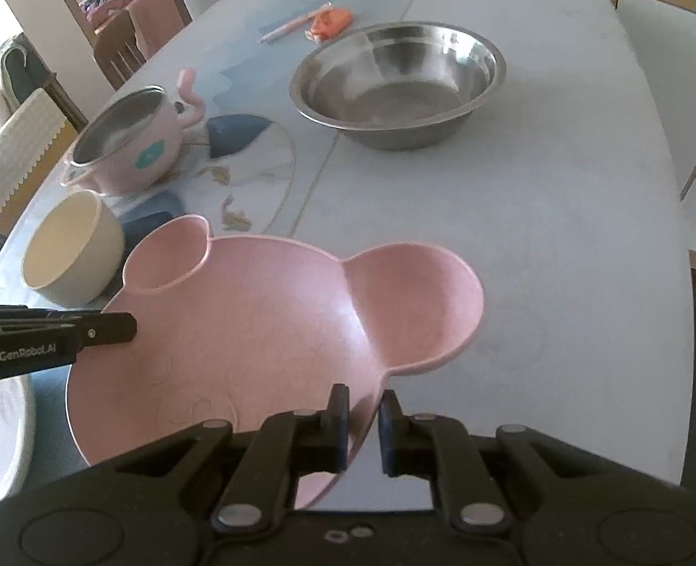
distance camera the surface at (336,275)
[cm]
19.1

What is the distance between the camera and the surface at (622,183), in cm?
27.4

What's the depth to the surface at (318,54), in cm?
36.1

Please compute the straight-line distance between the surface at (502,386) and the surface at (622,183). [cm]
20.2

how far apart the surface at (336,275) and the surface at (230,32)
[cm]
61.4

